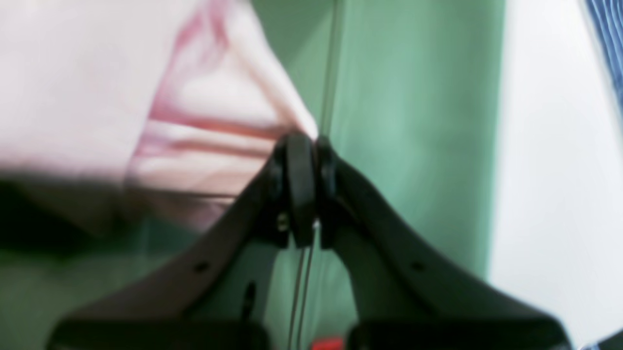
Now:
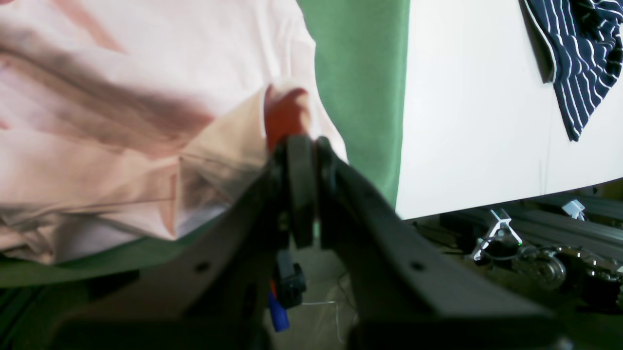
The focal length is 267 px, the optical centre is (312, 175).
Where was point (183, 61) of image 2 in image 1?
hidden
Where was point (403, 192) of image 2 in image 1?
hidden
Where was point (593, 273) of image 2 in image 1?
out of view
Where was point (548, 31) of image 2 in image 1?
out of view
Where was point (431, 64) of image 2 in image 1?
[522, 188]
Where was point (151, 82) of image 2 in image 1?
hidden
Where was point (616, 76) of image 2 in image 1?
out of view
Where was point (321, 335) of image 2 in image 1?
out of view
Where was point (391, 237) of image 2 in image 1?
on the gripper
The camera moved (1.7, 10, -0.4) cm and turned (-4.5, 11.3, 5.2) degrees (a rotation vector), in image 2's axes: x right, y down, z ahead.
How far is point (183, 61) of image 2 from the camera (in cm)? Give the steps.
Match in image 1: hidden, so can't triangulate
Estimated depth ≈ 20.6 cm
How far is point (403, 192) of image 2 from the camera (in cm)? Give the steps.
Match in image 1: hidden, so can't triangulate
Estimated depth ≈ 30.4 cm
